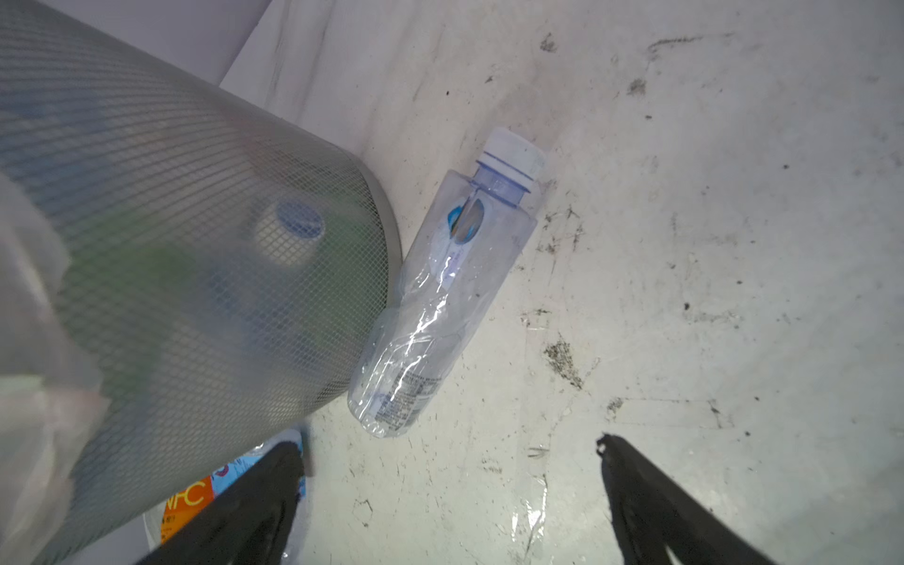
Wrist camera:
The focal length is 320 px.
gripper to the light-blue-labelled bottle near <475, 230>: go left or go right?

Measured against the claw, the light-blue-labelled bottle near <475, 230> lies right.

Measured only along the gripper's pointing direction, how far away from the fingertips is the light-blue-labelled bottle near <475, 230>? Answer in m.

Looking down the gripper's axis, the fingertips are behind the light-blue-labelled bottle near <475, 230> by 0.093 m.

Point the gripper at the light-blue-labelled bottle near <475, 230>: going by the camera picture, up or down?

Per the wrist feed, pointing the jaws at the light-blue-labelled bottle near <475, 230> needs a move up.

